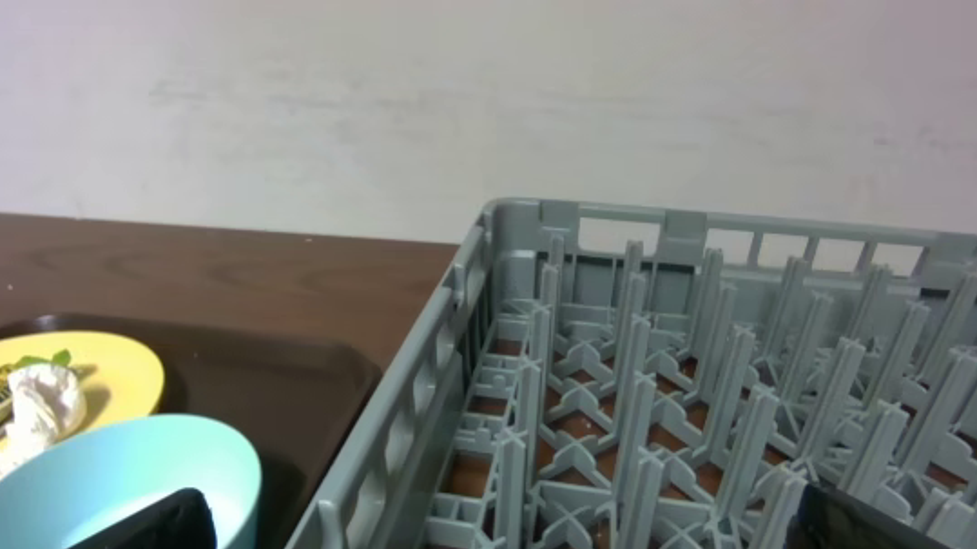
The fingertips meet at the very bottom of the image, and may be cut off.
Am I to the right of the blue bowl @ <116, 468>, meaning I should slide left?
Yes.
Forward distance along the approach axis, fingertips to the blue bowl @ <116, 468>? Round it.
The forward offset of the blue bowl @ <116, 468> from the gripper's fingertips along the tool axis is 6 in.
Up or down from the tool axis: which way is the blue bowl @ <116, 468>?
In the gripper frame, the vertical direction toward the blue bowl @ <116, 468> is down.
